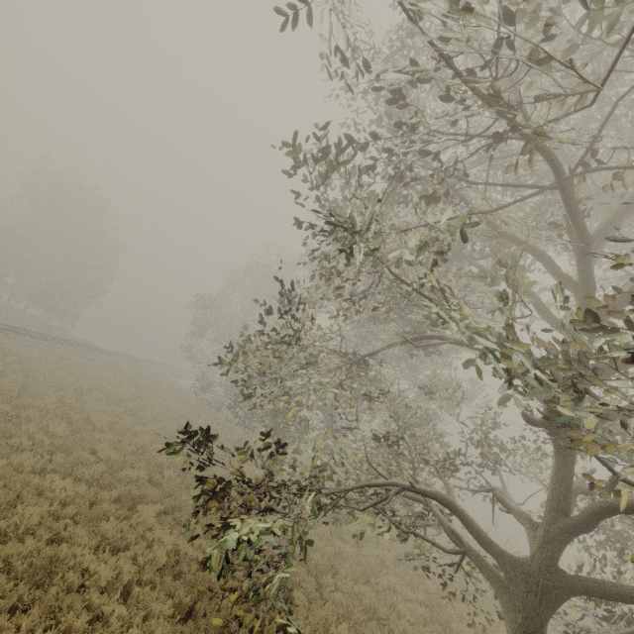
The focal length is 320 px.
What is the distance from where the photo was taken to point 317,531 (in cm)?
1223

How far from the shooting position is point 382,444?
22.9 feet

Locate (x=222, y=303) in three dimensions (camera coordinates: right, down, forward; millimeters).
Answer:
(-9228, -1305, 30922)

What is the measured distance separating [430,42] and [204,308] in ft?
91.6

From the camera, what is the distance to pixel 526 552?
2797 centimetres

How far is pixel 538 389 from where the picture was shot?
3072 mm

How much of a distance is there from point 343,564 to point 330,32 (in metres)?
13.3

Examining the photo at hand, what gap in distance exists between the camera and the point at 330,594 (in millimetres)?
8594

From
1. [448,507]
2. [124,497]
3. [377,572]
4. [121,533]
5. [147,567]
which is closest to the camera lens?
[448,507]

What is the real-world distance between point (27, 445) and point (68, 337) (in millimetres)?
33213

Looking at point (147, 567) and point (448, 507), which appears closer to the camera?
point (448, 507)

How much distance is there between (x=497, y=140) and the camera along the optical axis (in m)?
4.01

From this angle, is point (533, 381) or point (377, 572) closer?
point (533, 381)

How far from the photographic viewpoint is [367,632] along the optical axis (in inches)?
284

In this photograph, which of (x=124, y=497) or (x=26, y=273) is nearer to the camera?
(x=124, y=497)

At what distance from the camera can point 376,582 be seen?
10680 millimetres

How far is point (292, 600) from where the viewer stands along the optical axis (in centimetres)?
443

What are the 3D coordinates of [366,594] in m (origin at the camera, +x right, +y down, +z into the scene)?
(1.37, 7.78, 8.88)

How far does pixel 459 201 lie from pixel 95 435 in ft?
45.8

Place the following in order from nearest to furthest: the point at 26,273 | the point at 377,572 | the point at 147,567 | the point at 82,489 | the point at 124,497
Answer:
the point at 147,567 < the point at 82,489 < the point at 124,497 < the point at 377,572 < the point at 26,273

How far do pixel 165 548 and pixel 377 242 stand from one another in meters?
7.48
